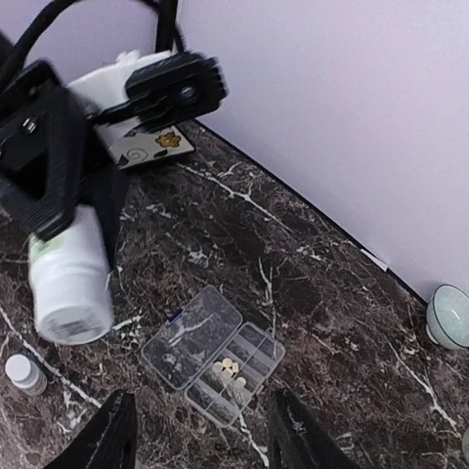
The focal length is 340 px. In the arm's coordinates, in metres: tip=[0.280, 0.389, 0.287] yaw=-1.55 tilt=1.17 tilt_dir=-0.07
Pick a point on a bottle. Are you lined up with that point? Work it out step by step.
Bottle: at (69, 269)
Spot straight below the gripper: (148, 454)
Offset right in the picture ≈ -0.046 m
Offset up in the picture ≈ 0.037 m
Picture right, in the arm's axes = (cos(yaw), sin(yaw)) = (cos(-1.55), sin(-1.55)) = (0.021, -1.000)
Picture up, in the arm's axes = (-sin(yaw), cos(yaw)) = (1.000, 0.021)
Move = offset right × picture right + offset up × picture up = -0.046 × (0.021, -1.000) + 0.037 × (1.000, 0.021) = (0.036, 0.047) m
Target = tip + move = (0.280, 0.389) + (0.036, 0.047) = (0.316, 0.436) m
Length of the move = √(0.036² + 0.047²) = 0.059 m
Lined up (within 0.02 m)? 0.059 ≥ 0.02, so no
